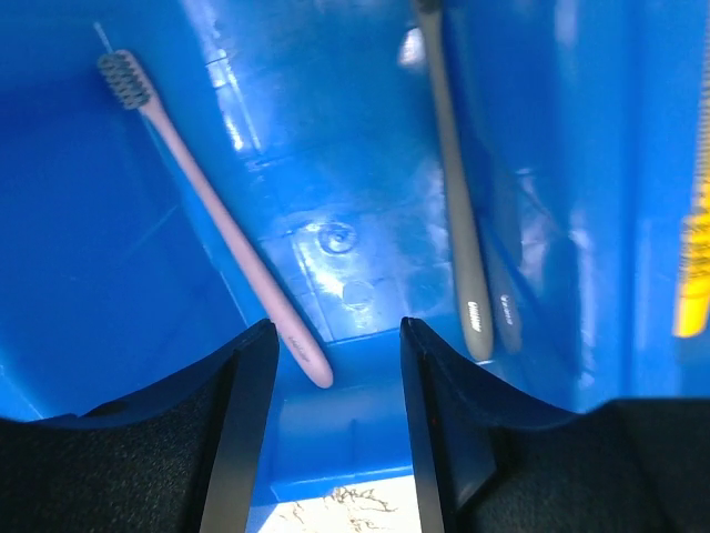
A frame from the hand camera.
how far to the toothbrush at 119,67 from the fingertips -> 12.4 centimeters.
